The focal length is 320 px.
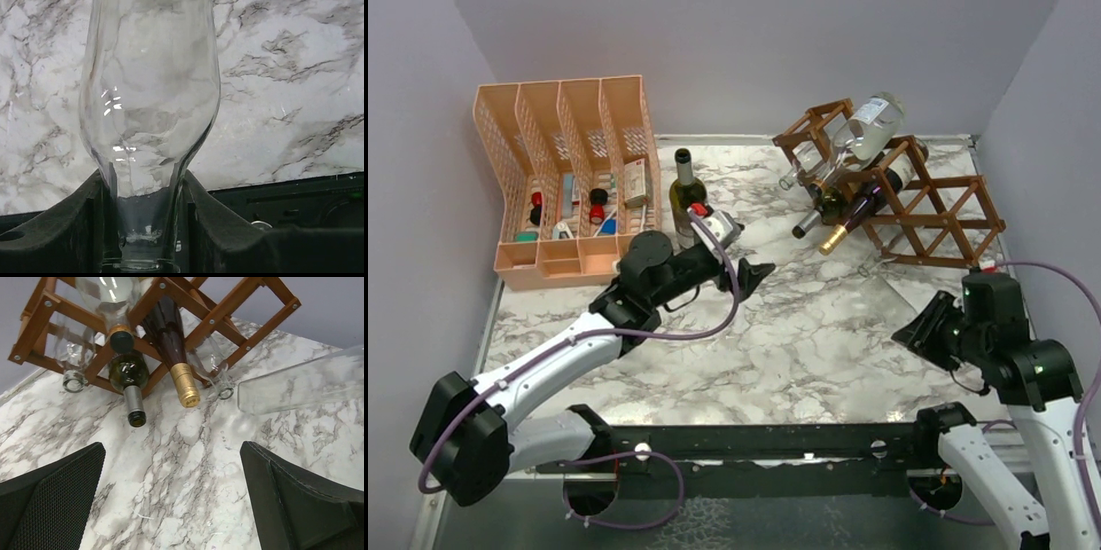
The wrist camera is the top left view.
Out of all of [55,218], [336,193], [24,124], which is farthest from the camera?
[24,124]

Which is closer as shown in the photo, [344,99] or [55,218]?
[55,218]

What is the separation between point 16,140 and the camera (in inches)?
17.72

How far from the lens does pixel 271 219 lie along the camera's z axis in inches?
12.64

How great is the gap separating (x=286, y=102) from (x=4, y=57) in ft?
1.18

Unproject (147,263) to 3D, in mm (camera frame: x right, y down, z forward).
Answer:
(-13, 47, 115)

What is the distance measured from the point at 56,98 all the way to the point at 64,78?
0.03 meters

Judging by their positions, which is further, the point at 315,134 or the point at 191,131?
the point at 315,134

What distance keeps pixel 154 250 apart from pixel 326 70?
215mm

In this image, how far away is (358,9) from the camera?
0.24m

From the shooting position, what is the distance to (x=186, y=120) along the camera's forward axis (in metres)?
0.12

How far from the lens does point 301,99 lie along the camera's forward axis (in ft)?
0.91

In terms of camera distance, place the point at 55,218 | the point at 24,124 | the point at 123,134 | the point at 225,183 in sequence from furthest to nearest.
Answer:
the point at 24,124
the point at 225,183
the point at 123,134
the point at 55,218

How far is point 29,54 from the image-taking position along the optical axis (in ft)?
1.26

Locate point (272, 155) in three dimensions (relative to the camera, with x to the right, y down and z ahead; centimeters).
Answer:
(8.5, 1.8, 30.5)

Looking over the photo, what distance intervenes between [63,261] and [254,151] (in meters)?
0.26

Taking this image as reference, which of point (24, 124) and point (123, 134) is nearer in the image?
point (123, 134)

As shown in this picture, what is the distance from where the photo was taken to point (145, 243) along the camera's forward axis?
0.12 m

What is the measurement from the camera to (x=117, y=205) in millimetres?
121

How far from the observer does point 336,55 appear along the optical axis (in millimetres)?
257

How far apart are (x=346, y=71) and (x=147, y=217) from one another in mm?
215

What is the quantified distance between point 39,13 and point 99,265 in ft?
1.12

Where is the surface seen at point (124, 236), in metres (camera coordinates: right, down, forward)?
(-0.022, 0.038, 0.118)
